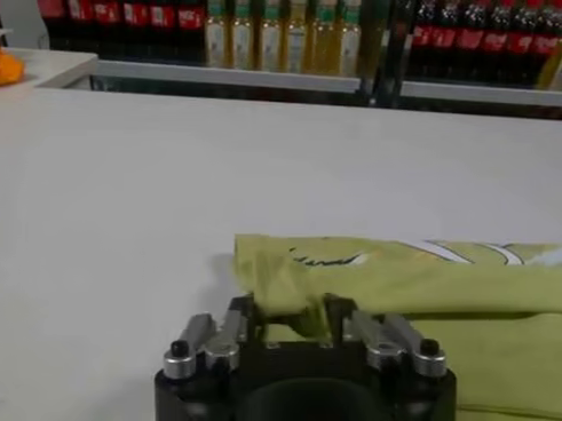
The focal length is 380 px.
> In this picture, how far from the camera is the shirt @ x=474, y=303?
Its depth is about 249 mm.
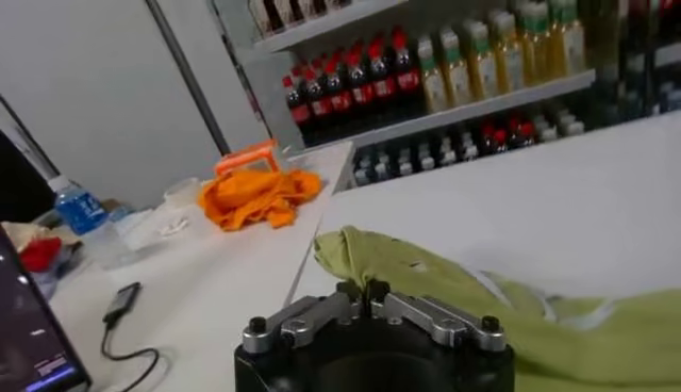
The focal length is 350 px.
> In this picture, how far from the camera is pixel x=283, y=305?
Its depth is about 448 mm.
